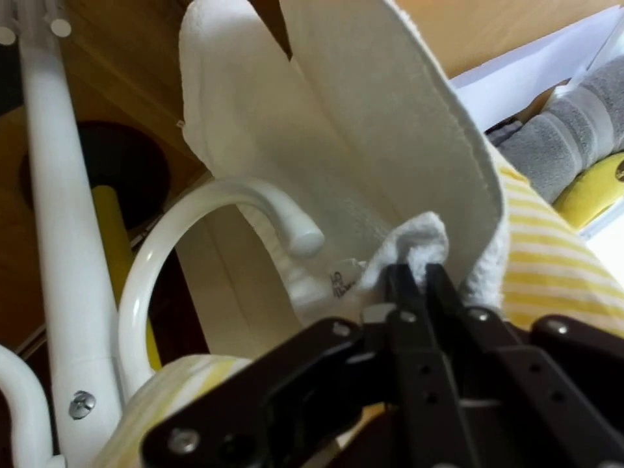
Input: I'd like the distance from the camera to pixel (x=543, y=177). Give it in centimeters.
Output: The camera is 57.4 centimeters from pixel (x=543, y=177).
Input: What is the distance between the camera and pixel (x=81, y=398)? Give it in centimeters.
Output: Estimated at 22.9 centimeters.
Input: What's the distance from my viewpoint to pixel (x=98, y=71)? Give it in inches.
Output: 44.7 inches.
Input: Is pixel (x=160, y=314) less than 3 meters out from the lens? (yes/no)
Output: yes
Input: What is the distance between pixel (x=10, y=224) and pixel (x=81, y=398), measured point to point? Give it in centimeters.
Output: The distance is about 125.6 centimeters.
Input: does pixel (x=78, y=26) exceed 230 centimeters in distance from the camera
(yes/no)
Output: no
